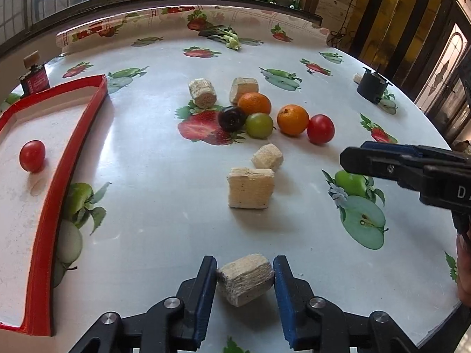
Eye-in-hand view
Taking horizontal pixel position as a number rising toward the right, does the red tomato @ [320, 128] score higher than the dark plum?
yes

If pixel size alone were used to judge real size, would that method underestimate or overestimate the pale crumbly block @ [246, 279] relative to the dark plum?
overestimate

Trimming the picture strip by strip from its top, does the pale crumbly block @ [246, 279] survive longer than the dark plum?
yes

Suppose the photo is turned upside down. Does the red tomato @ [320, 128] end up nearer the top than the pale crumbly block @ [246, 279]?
no

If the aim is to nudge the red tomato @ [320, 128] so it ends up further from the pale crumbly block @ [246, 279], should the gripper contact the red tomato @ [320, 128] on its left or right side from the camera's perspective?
left

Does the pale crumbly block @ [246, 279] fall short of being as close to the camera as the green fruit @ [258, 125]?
no

